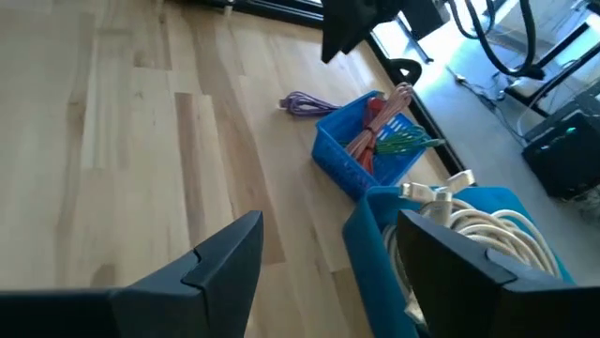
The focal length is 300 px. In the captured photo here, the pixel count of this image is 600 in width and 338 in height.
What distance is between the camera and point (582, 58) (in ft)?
8.662

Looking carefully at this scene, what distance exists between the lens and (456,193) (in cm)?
36.8

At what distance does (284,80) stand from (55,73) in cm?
28.1

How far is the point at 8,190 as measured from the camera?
244 millimetres

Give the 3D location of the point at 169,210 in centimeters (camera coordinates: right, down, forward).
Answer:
(-12.8, 4.0, 28.4)

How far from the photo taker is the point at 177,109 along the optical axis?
0.359 meters

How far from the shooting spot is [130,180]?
28.7 cm

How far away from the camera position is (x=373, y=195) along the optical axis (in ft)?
1.037

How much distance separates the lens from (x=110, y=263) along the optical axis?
24.1cm

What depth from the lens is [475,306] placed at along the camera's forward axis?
6.6cm

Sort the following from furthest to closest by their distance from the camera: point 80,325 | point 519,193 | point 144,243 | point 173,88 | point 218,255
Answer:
point 519,193 → point 173,88 → point 144,243 → point 218,255 → point 80,325

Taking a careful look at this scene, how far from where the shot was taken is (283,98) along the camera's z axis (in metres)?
0.447

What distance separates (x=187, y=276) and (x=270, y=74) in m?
0.440

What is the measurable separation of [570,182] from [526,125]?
0.887m

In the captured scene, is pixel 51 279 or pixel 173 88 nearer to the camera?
pixel 51 279

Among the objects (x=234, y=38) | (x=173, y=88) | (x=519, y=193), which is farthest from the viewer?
(x=519, y=193)

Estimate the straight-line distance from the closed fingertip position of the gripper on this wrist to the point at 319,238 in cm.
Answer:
22.8

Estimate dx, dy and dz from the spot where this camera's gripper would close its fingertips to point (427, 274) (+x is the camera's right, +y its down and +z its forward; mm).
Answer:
(23, 11, -24)

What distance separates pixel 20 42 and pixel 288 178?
32.9 centimetres

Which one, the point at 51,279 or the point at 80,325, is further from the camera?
the point at 51,279

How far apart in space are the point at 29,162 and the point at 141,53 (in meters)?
0.195

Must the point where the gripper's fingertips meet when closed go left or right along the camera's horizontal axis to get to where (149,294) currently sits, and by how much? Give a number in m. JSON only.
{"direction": "left", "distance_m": 0.032}

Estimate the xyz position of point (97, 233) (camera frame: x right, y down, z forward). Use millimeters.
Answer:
(-173, 54, 250)

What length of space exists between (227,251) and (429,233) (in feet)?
0.179

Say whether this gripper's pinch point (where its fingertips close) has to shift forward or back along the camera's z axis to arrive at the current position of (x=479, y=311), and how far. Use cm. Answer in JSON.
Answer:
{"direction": "back", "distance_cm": 4.5}

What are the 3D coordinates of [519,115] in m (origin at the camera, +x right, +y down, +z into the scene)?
(2.147, -0.534, 3.036)

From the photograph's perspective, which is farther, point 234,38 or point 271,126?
point 234,38
